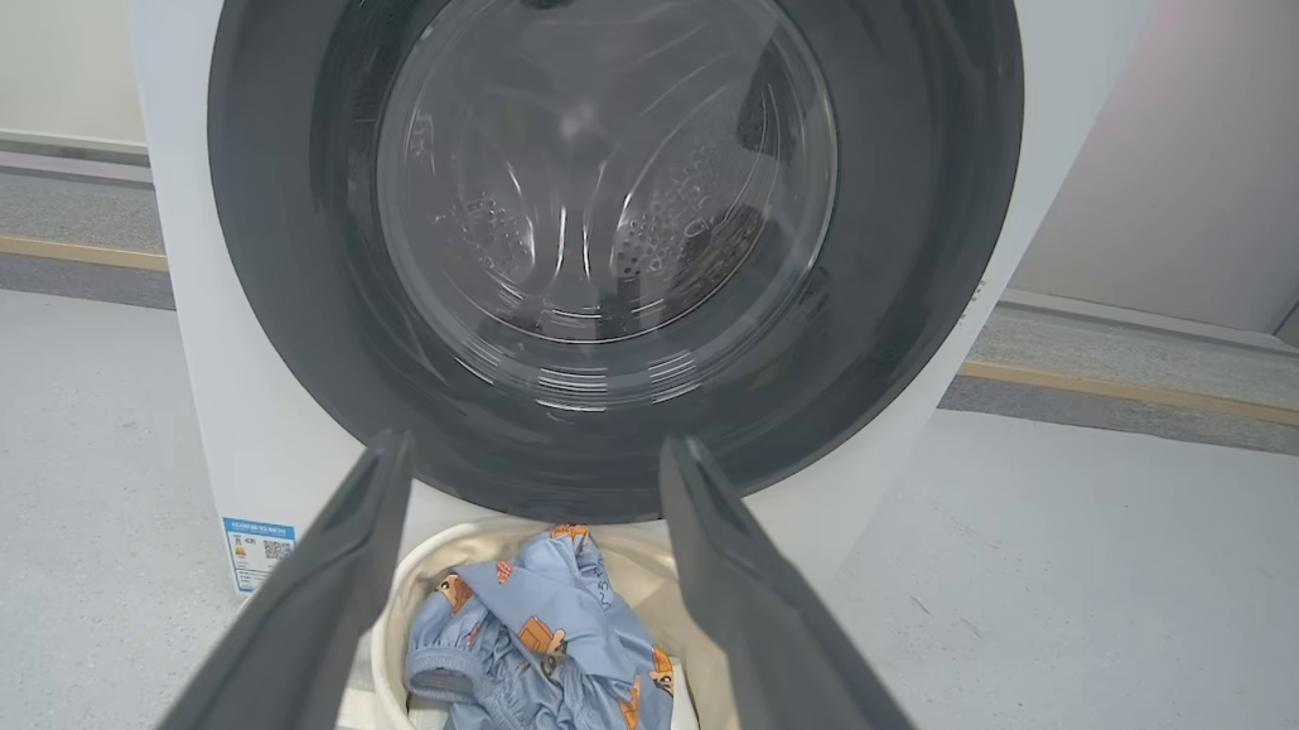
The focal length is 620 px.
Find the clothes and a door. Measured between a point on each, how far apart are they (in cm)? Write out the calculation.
Clothes: pixel (546, 673), depth ≈ 45.9 cm
Door: pixel (611, 172), depth ≈ 42.8 cm
Gap across the image ≈ 36.6 cm
Depth gap = 45.9 - 42.8 = 3.1 cm
Straight-line distance = sqrt(gap across the image^2 + depth gap^2) = sqrt(36.6^2 + 3.1^2) = 36.7 cm
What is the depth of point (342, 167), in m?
0.401
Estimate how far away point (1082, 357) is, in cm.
128.3
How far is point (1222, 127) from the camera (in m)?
1.289
